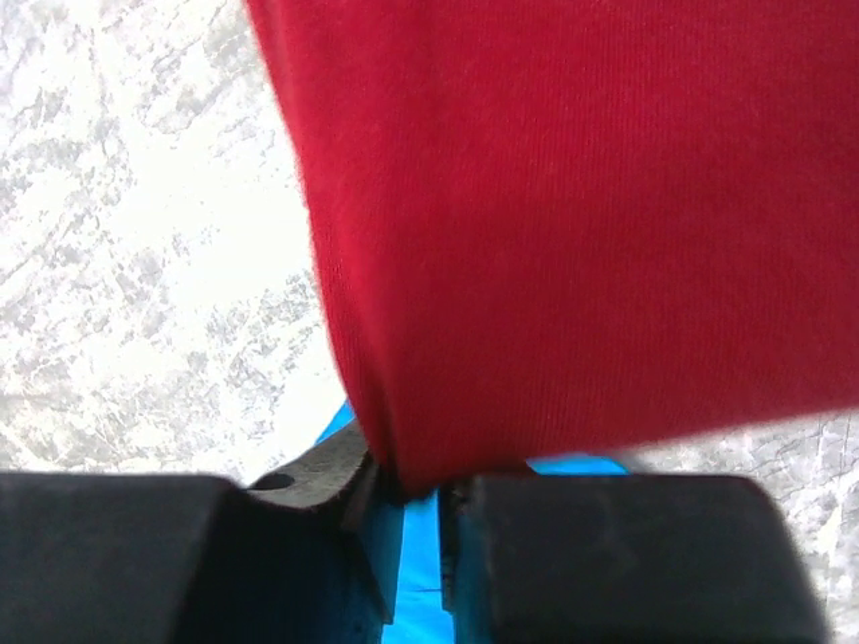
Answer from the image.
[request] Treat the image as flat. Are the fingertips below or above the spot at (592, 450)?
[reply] Above.
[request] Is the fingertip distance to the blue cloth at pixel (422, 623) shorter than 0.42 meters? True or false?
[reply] True.
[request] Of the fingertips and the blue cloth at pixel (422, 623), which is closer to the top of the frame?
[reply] The fingertips.
